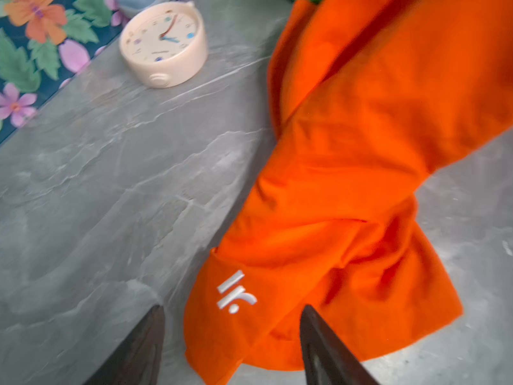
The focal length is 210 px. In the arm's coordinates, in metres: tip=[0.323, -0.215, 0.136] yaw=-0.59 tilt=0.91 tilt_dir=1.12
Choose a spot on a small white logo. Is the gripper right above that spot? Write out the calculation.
Small white logo: at (236, 293)
Spot straight below the gripper: (249, 311)
Error right in the picture ≈ -0.011 m
Error up in the picture ≈ 0.013 m
Picture right, in the arm's axes = (cos(yaw), sin(yaw)) = (cos(-0.59), sin(-0.59)) = (0.831, -0.556)
Picture up, in the arm's axes = (-sin(yaw), cos(yaw)) = (0.556, 0.831)
Move = error right × picture right + error up × picture up = -0.011 × (0.831, -0.556) + 0.013 × (0.556, 0.831) = (-0.002, 0.017) m
Target = tip + move = (0.323, -0.215) + (-0.002, 0.017) = (0.321, -0.198) m
Length of the move = √((-0.002)² + 0.017²) = 0.017 m
Lined up (within 0.02 m)? 0.017 < 0.02, so yes
